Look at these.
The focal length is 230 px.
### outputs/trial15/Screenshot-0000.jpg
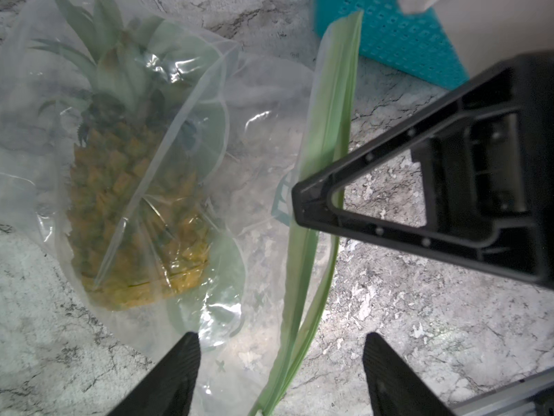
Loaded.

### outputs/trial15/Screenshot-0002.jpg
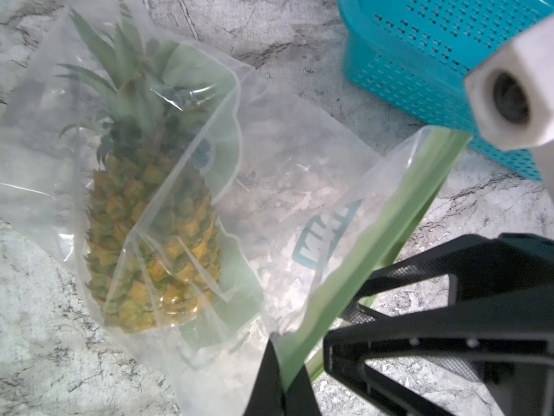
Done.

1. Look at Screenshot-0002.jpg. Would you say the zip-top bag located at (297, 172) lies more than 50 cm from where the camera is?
No
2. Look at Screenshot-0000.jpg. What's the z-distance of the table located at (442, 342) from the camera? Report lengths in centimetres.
I'd estimate 28.2 cm.
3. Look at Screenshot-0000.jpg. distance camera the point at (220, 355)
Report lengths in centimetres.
It's roughly 24.7 cm from the lens.
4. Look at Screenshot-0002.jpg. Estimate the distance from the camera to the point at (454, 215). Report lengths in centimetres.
About 28.3 cm.
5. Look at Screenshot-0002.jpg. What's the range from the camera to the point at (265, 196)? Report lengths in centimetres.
That's 25.1 cm.
